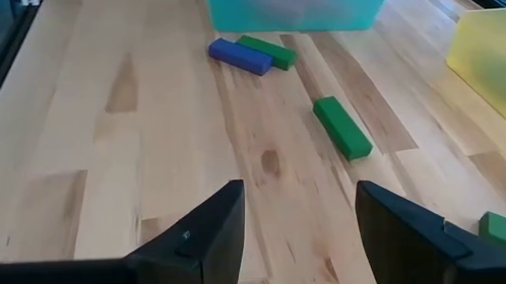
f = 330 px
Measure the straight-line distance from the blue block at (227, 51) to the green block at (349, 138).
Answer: around 18.3 cm
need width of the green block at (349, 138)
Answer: around 2.9 cm
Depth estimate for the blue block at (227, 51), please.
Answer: around 39.2 cm
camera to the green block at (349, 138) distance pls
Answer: around 31.2 cm
